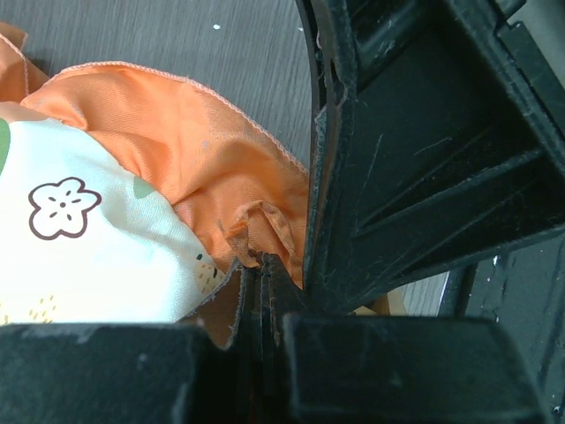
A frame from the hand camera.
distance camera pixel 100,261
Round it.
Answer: It's about 4 inches away.
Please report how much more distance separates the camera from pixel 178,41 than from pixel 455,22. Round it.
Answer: 8 inches behind.
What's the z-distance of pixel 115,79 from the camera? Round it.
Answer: Roughly 7 inches.
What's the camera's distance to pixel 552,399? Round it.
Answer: Roughly 9 inches from the viewpoint.
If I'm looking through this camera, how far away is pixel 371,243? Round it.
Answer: Depth: 4 inches.
